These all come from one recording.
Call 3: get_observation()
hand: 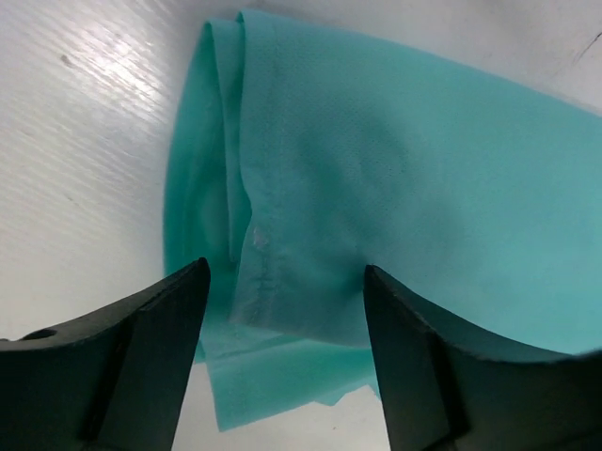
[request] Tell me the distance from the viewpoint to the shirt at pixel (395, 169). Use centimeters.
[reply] 14.1 cm
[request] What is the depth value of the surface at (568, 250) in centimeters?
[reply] 18.0 cm
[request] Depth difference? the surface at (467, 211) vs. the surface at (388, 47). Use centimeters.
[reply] 2.7 cm
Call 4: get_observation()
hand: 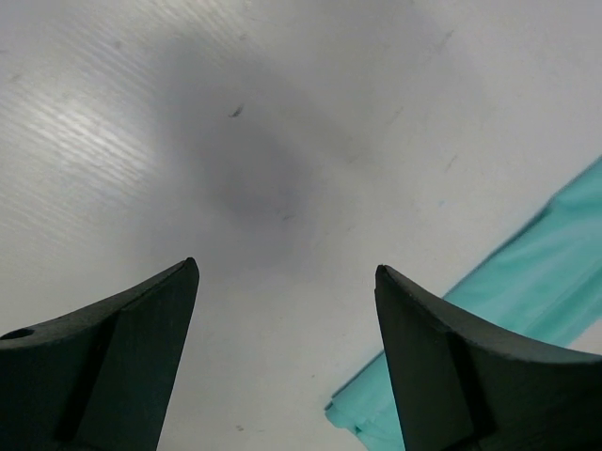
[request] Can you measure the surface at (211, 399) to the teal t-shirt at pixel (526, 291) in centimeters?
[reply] 30.4 cm
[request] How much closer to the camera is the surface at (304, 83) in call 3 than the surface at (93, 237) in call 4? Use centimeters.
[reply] 10.4 cm
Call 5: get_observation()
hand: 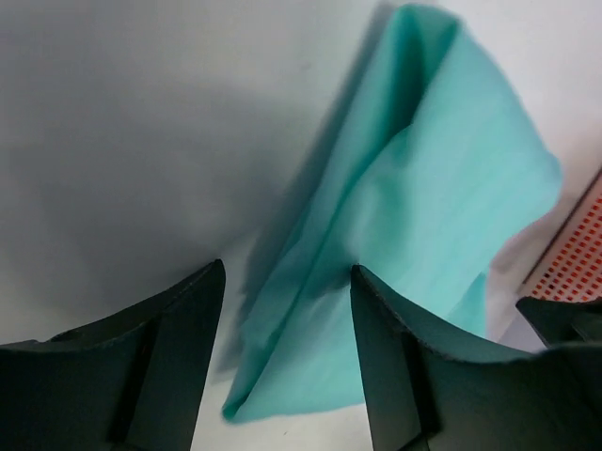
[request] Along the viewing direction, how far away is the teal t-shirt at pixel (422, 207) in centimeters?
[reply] 17.1 cm
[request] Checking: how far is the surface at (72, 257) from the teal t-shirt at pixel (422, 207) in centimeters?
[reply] 14.1 cm
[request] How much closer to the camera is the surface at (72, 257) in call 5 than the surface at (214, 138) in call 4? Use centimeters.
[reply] 11.4 cm
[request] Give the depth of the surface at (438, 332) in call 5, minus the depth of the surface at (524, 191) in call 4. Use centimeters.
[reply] -23.1 cm
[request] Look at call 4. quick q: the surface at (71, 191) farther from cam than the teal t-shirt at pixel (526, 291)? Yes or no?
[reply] no
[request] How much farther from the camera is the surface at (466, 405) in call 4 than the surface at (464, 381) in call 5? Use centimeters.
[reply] 2.1 cm
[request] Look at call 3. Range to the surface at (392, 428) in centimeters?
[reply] 10.3 cm
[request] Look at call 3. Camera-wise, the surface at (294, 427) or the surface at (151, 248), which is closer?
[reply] the surface at (151, 248)
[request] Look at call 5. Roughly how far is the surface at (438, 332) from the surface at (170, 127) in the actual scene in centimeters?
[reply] 9.0 cm
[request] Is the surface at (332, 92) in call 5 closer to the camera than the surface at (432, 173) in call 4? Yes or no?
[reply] yes
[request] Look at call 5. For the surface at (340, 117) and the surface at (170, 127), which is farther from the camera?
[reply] the surface at (340, 117)
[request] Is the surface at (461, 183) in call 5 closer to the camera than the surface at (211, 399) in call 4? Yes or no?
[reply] yes
